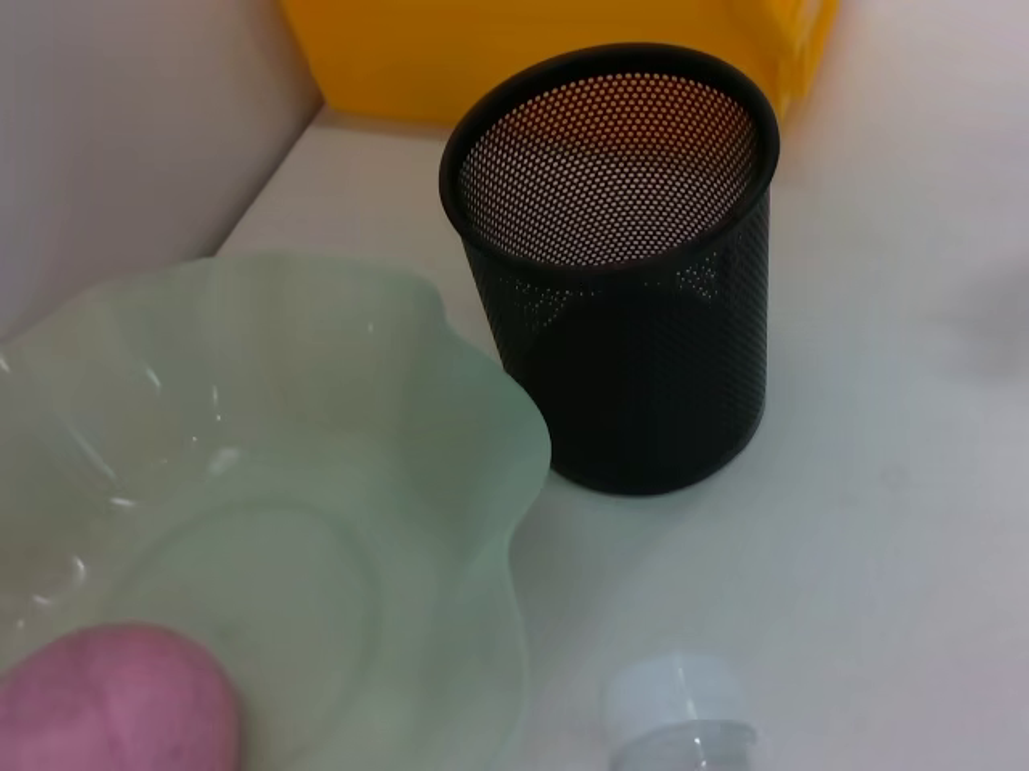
Query: Is the pen holder at [618, 273] more than 58 millimeters wide, edge to edge? Answer in JSON.
Result: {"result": true}
Query: Say the depth of the bottle cap at [685, 709]. Use millimeters. Answer in JSON.
Result: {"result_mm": 258}
Query: How long do you think the pen holder at [618, 273] is? Use millimeters. Answer in JSON.
Result: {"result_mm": 127}
Query: What's the distance from my viewpoint to the pen holder at [618, 273]? Use millimeters. Answer in JSON.
Result: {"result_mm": 219}
